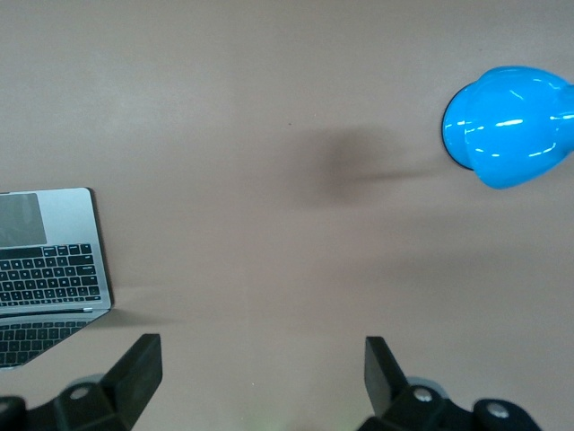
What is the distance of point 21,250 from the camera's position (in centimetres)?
56.8

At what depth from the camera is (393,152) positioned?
0.554m

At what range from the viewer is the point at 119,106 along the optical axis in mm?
534

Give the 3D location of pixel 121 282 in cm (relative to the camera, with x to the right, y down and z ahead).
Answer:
(-28.7, 11.2, 59.0)

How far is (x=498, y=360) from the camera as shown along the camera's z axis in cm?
63.2

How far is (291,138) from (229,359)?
15.89 inches

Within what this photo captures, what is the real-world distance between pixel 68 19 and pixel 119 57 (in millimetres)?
87

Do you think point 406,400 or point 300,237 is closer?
point 406,400

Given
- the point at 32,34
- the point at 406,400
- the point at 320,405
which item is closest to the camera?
the point at 406,400

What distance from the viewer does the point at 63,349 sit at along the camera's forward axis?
0.615m

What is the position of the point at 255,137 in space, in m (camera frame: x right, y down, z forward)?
(-0.054, -0.124, 0.547)

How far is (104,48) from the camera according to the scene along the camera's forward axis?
518 mm

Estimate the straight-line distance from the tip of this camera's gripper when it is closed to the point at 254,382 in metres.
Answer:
0.533

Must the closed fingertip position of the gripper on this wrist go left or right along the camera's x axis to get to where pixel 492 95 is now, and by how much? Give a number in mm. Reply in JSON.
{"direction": "right", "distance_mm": 196}

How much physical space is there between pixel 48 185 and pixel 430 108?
2.035 ft

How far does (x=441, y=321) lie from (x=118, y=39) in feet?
2.304

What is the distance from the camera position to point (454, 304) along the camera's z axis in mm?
608

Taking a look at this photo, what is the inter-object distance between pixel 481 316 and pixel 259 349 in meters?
0.400

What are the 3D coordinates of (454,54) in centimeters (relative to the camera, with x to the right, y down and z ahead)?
(25.2, -24.8, 52.5)

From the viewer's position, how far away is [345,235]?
1.903 feet

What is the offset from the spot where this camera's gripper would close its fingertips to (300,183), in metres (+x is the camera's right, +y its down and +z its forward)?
(0.028, -0.113, 0.398)

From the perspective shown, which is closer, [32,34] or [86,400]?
[86,400]

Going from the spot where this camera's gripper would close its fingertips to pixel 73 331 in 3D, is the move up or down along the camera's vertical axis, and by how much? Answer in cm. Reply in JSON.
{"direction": "down", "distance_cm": 11.0}

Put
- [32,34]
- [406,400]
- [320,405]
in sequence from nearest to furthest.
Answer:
[406,400], [32,34], [320,405]

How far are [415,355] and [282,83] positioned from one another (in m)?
0.524

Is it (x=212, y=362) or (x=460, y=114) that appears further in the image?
(x=212, y=362)

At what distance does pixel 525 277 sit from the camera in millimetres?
600
